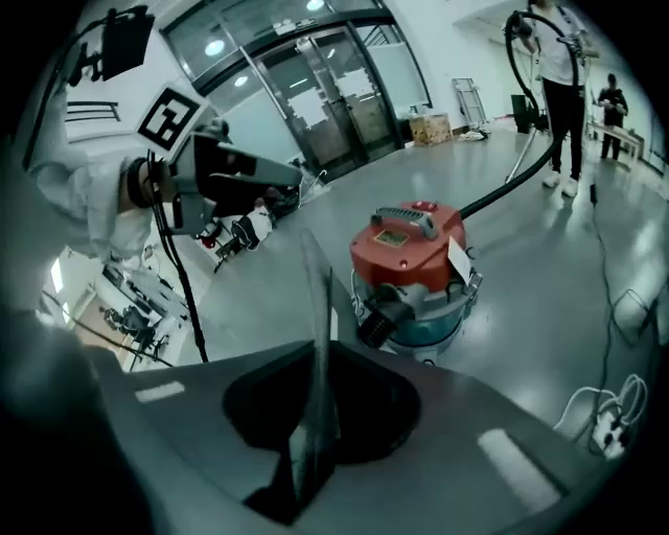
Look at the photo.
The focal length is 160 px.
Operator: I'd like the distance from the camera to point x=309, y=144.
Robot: 219.5 cm
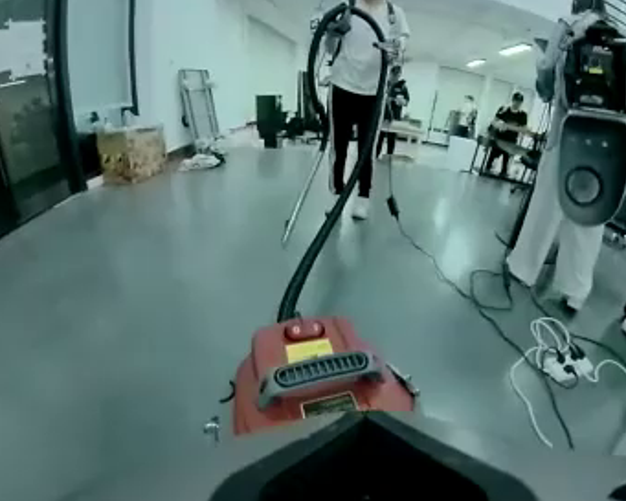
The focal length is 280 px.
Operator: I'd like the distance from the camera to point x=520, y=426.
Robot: 59.2 cm
